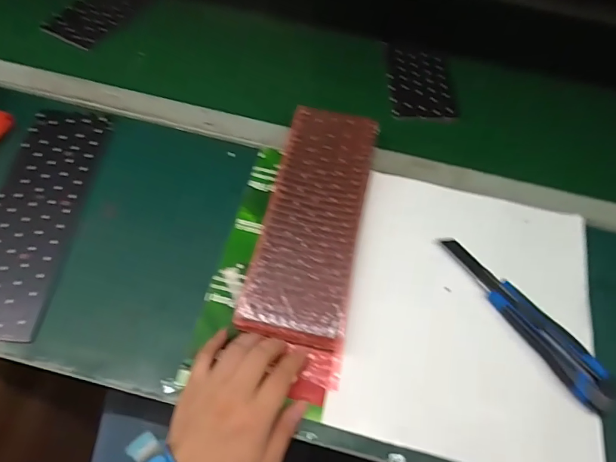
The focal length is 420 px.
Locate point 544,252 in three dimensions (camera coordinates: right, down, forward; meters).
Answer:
(0.273, 0.024, 0.491)

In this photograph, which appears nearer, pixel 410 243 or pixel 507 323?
pixel 507 323

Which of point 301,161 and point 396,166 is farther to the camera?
point 396,166

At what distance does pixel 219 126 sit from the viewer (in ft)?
1.767

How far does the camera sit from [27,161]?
48.9cm

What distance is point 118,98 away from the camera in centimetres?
55.6

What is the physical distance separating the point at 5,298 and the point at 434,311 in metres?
0.436

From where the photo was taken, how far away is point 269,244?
0.435m

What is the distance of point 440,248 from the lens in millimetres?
471

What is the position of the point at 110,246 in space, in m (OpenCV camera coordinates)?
(-0.213, 0.017, 0.457)

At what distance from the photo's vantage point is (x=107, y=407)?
0.569 metres

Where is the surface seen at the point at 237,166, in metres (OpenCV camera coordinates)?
(-0.087, -0.079, 0.520)

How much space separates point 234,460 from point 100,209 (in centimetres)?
29.8

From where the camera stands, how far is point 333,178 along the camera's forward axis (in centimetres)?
47.9

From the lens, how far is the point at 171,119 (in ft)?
1.752

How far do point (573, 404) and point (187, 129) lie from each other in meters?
0.506

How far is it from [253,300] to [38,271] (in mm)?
222

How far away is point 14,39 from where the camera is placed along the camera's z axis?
1.170 metres

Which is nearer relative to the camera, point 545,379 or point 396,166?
point 545,379

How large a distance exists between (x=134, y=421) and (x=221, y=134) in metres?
0.396

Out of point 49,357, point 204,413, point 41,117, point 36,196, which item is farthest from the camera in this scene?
point 41,117

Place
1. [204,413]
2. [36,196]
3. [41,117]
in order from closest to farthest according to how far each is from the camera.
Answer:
[204,413] < [36,196] < [41,117]

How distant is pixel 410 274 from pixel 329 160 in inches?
6.33
